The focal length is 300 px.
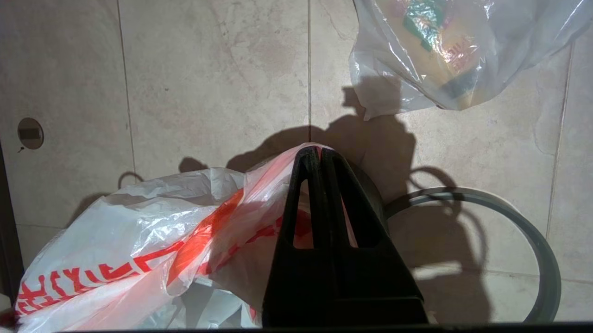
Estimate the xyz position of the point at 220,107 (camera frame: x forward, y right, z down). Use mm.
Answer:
(444, -112, -89)

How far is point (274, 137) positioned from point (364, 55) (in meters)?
0.164

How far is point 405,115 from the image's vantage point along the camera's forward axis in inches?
15.22

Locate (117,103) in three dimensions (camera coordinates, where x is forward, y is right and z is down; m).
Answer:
(0.497, -0.296, -0.107)

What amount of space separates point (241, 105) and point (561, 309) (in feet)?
1.647

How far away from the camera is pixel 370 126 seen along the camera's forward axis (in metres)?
0.398

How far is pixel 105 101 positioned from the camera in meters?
0.502

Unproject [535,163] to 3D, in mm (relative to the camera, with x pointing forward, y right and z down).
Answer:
(360, 292, -6)

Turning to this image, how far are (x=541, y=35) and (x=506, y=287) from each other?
1.012 feet

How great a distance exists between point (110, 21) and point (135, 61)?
0.078 m

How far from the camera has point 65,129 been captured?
531 millimetres

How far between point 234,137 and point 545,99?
39.9 centimetres

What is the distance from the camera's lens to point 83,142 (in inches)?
20.71

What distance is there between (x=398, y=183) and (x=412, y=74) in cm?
14.6

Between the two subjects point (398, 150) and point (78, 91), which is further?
point (78, 91)

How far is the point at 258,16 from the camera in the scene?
1.319 feet

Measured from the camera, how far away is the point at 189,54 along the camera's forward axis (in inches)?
17.31

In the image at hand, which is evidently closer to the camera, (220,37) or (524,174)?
(524,174)

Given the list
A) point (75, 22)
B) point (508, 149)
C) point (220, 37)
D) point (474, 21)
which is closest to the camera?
point (474, 21)

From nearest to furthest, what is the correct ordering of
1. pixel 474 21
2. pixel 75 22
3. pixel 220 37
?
pixel 474 21
pixel 220 37
pixel 75 22

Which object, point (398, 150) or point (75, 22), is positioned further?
point (75, 22)

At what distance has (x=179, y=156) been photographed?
48.0 centimetres

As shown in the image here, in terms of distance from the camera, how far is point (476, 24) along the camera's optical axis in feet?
0.947
